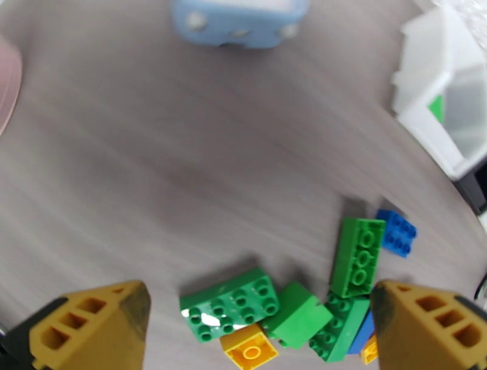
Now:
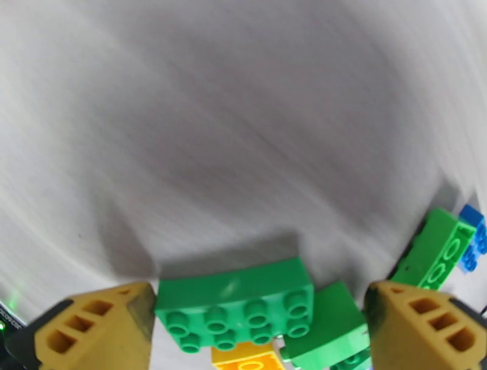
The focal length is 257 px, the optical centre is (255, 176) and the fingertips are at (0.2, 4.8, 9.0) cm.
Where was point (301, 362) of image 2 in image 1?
[280, 333]
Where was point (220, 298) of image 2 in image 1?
[217, 294]
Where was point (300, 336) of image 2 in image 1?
[274, 314]
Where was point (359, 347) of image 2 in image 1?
[322, 320]
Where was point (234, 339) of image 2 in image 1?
[232, 322]
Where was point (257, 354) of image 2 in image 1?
[252, 336]
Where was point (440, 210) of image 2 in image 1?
[350, 218]
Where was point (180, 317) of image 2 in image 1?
[196, 311]
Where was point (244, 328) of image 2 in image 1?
[236, 312]
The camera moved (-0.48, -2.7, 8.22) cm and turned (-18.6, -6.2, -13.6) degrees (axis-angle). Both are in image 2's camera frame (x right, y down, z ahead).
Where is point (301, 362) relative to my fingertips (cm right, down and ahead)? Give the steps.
Match in image 1: (280, 333)
Lens distortion: too large to triangulate
Estimated depth ≈ 9.2 cm
Right of the camera ≈ 2.1 cm
Down from the camera ≈ 8.7 cm
Offset = (right, down, depth) − fingertips = (2.1, 8.7, 9.2) − (0.2, 4.8, 9.0) = (1.9, 3.9, 0.2) cm
Is that point where the fingertips would close? no
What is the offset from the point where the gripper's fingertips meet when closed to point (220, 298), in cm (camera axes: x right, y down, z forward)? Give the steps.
Match in image 1: (217, 294)
Lens distortion: small
Without the rotation = (217, 294) rotated by (18.6, 6.2, 13.6) degrees = (232, 195)
Parallax in y = 195 − 298 = -103 px
Pixels from centre = 195 − 176 = 19 px
Depth = (focal length × move down − pixels from centre × move ahead) / parallax = (257 × (-2.7) − 19 × 8.22) / (-103) = (-693.9 − 156.18) / (-103) = -850.08 / (-103) = 8.3 cm
Right of the camera ≈ -1.2 cm
Down from the camera ≈ 4.3 cm
Offset = (right, down, depth) − fingertips = (-1.2, 4.3, 8.3) − (0.2, 4.8, 9.0) = (-1.4, -0.5, -0.7) cm
Is that point where the fingertips would close? yes
